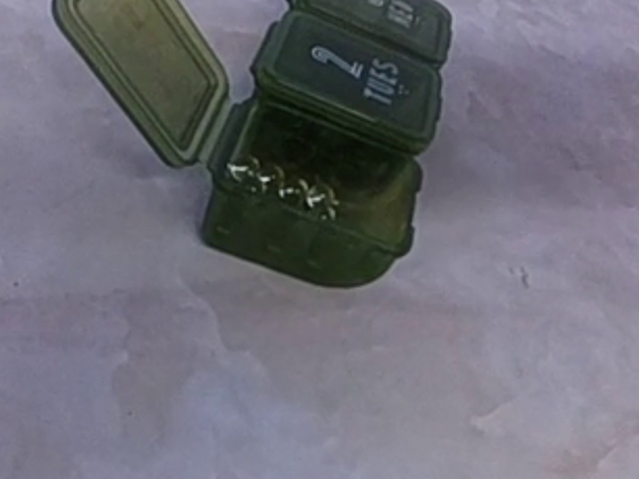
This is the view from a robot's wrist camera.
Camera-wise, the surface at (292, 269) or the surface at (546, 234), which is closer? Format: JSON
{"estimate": "surface at (292, 269)"}
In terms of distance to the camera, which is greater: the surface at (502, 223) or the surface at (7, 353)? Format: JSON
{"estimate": "surface at (502, 223)"}
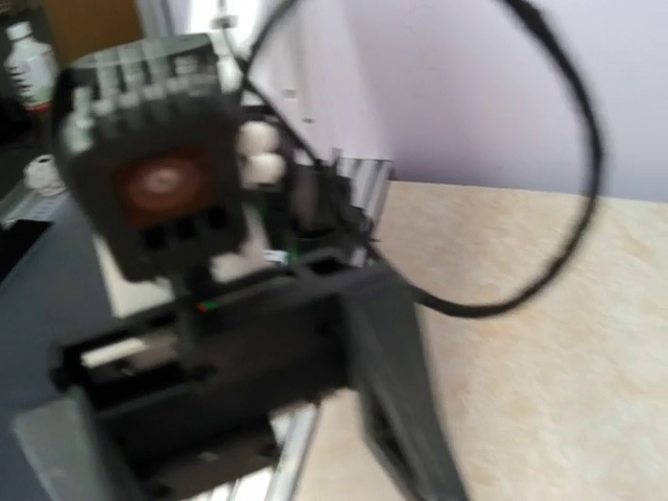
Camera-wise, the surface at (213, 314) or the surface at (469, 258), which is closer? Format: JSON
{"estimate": "surface at (213, 314)"}
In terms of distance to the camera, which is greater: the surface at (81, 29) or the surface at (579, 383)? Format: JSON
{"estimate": "surface at (81, 29)"}
